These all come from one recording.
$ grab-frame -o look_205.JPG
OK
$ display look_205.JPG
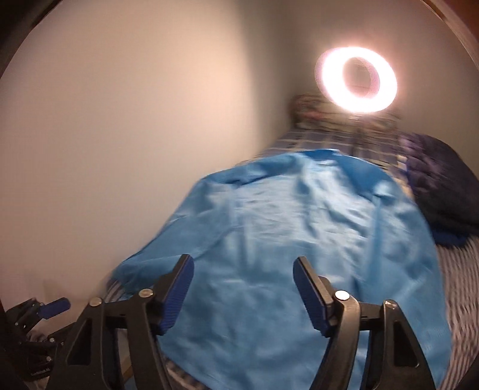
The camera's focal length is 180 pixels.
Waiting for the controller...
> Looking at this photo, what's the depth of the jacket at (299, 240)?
about 0.363 m
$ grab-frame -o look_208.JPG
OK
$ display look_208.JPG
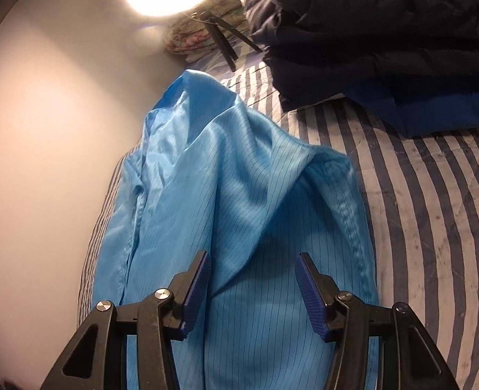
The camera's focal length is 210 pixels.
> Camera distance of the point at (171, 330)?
about 0.062 m
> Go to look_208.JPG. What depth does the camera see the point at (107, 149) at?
about 0.585 m
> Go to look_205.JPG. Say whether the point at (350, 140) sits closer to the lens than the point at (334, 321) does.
no
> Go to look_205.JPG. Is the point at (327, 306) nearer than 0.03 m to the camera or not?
no
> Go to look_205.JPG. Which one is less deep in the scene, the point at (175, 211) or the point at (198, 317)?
the point at (198, 317)
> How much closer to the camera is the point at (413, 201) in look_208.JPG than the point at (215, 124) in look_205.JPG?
0.498 m
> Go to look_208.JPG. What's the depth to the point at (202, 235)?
about 0.159 m
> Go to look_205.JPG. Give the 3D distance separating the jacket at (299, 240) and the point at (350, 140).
about 0.838 m
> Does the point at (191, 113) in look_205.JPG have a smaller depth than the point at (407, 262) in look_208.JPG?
no
